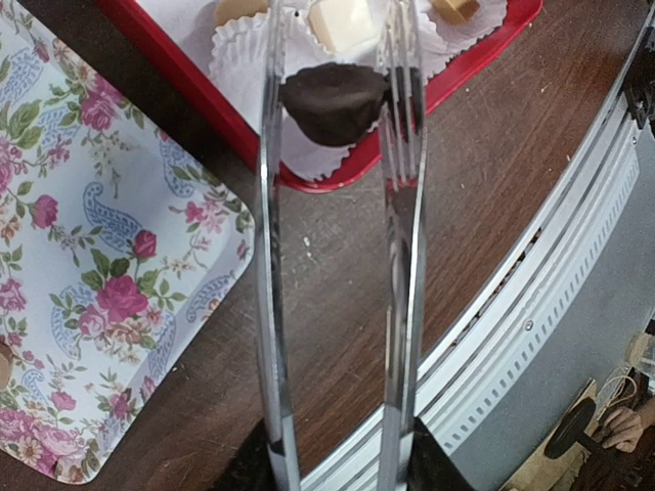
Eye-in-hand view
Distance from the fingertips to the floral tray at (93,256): 13.2 centimeters.
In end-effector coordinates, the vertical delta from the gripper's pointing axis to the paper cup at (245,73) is 10.3 centimeters up.
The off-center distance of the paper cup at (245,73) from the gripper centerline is 4.1 centimeters left.
